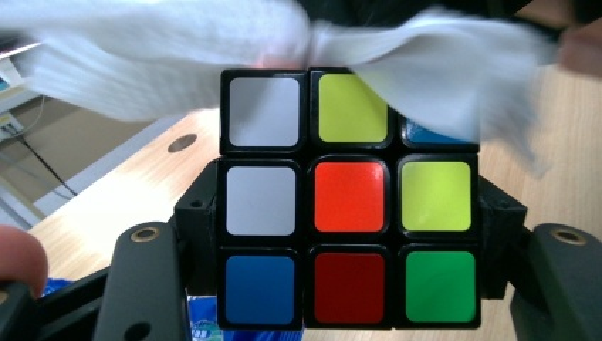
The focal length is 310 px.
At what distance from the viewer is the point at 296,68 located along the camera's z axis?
0.073m

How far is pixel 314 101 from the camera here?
7.2cm

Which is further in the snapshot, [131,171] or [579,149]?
[131,171]

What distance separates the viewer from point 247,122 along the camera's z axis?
0.073 metres

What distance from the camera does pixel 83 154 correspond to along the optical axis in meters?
1.383

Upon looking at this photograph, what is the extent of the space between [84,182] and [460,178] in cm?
168.7

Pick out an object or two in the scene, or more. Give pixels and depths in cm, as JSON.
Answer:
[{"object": "puzzle cube", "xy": [348, 206], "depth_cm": 7.1}]

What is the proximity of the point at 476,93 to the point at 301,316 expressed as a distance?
6.4 cm

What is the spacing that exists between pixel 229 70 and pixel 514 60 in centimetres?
6.4

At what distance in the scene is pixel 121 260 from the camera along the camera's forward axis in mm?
61

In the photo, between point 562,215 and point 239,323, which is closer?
point 239,323

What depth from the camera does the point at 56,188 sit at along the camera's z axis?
1.329 metres

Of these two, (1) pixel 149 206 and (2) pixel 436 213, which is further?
(1) pixel 149 206

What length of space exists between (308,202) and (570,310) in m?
0.050

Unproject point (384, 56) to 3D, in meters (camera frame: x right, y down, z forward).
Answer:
(0.019, -0.026, 0.069)

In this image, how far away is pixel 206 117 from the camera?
0.538 metres

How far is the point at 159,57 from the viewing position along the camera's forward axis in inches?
3.00

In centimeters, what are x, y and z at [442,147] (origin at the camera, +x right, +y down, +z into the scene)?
(3.3, -0.5, 7.1)
